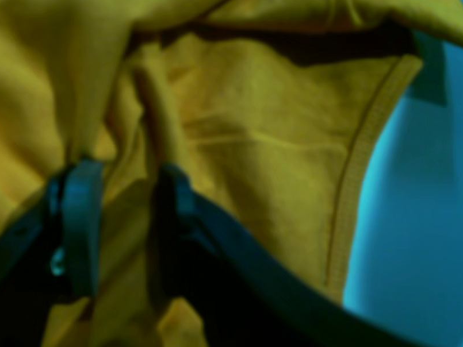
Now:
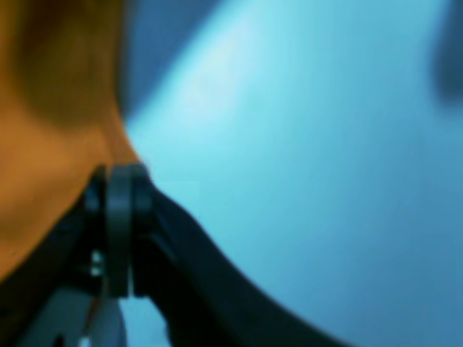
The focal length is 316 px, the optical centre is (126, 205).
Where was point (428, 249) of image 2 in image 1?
out of view
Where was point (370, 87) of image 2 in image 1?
out of view
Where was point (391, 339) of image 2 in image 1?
out of view
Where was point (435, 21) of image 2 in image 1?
out of view
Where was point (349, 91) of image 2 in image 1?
out of view
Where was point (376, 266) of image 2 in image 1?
out of view
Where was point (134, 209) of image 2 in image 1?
on the gripper
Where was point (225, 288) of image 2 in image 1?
on the gripper
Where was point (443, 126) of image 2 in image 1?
out of view
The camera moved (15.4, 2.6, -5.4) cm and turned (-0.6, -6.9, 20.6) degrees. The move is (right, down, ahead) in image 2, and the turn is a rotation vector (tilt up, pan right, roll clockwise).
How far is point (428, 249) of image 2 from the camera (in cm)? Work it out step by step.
Same point in image 1: out of view, so can't triangulate
Depth by eye ≈ 15.5 cm
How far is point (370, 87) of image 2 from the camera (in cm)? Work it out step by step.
Same point in image 1: out of view, so can't triangulate
Depth by eye ≈ 15.8 cm
